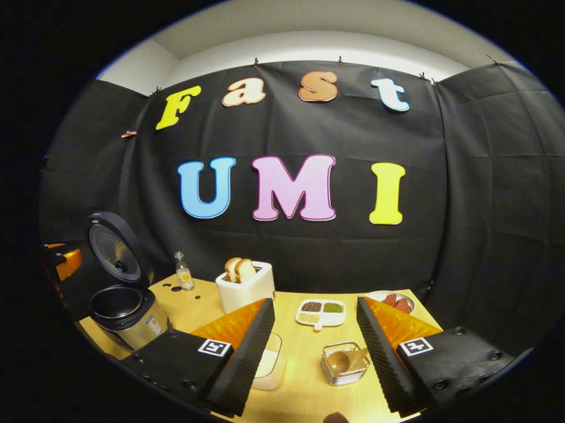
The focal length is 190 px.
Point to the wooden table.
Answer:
(303, 393)

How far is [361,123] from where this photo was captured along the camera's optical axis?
28.47 inches

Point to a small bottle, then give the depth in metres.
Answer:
[182,271], 0.659 metres

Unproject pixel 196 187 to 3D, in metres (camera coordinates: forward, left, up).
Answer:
(0.837, 0.418, 0.129)

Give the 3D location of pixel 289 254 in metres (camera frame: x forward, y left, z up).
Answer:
(0.785, -0.025, -0.206)

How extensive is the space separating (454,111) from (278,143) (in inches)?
40.95

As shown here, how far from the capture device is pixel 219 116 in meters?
0.81

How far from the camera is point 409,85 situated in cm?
66.6

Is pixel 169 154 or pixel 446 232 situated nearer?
pixel 446 232

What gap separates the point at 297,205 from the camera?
2.542 ft

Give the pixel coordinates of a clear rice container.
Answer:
(269, 367)

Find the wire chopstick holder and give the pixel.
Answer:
(345, 367)

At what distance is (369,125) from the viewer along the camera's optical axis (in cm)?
71.7

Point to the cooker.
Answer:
(125, 317)

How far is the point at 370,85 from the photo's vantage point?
705 mm

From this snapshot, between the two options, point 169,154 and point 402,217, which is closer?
point 402,217

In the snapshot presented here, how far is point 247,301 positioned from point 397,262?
667mm

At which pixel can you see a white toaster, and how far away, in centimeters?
(243, 288), 49.2 centimeters

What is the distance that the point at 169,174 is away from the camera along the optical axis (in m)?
0.84

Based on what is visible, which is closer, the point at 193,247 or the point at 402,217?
the point at 402,217

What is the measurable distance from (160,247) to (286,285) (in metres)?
0.72

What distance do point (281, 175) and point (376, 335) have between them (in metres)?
0.75

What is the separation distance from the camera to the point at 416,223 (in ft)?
2.28
